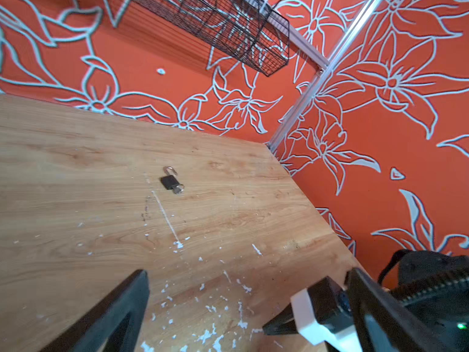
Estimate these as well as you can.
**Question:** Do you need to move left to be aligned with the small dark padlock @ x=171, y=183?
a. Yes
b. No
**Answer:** a.

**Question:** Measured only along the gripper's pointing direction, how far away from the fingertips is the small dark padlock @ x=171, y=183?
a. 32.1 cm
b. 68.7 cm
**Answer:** a.

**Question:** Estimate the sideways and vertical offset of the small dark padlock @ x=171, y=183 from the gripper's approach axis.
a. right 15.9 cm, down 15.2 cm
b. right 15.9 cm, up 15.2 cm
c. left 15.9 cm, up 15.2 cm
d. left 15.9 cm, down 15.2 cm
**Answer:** d.

